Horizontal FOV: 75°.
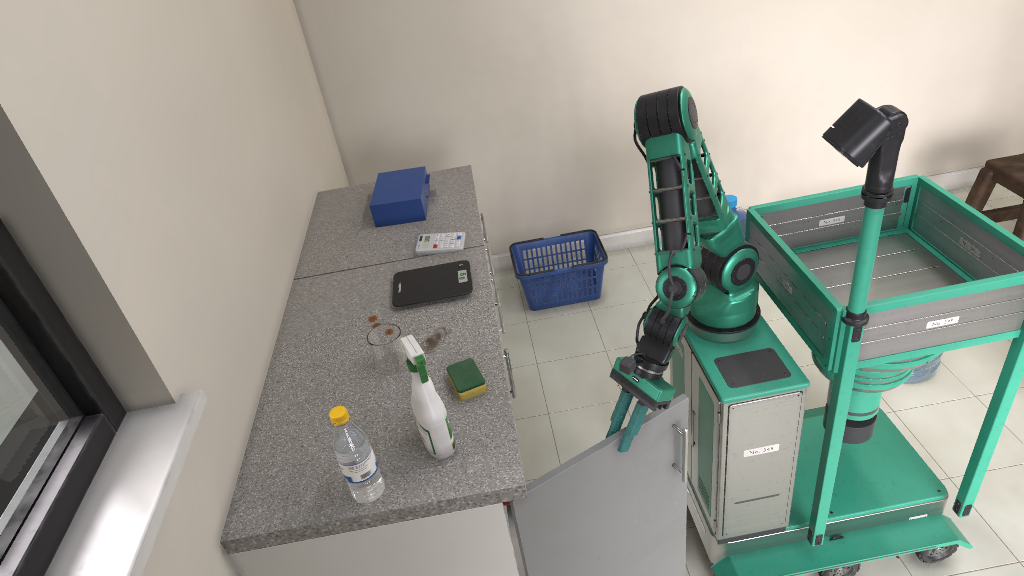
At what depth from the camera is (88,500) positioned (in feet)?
3.349

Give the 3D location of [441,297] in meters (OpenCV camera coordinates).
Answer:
(-0.187, 0.025, 1.771)

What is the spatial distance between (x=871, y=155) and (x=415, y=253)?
1278 mm

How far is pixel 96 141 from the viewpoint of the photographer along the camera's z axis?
3.548 feet

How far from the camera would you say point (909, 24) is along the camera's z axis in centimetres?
301.5

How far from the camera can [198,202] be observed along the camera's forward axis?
4.685 feet

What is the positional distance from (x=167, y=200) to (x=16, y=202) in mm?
346

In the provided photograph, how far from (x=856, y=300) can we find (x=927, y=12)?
2.418 metres

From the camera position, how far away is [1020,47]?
3.140m

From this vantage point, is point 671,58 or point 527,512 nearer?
point 527,512

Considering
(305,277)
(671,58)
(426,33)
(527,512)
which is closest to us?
(527,512)

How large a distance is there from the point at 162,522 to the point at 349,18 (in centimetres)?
221.7

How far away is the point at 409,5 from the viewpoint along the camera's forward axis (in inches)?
107.17

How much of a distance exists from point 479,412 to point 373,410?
242 millimetres

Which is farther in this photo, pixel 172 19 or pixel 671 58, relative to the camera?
pixel 671 58

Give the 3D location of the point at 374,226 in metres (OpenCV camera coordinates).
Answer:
(-0.452, -0.202, 2.193)

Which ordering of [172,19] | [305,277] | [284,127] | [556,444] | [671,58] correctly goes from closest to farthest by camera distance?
[172,19]
[305,277]
[284,127]
[556,444]
[671,58]

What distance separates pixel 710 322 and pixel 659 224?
44.2cm

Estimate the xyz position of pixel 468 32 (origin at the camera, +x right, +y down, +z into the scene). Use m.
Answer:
(-0.183, -1.076, 2.808)

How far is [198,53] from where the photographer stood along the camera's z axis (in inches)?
62.17

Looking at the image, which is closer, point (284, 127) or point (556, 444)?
point (284, 127)

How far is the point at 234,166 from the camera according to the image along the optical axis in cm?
168.0

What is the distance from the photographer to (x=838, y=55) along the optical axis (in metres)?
3.056
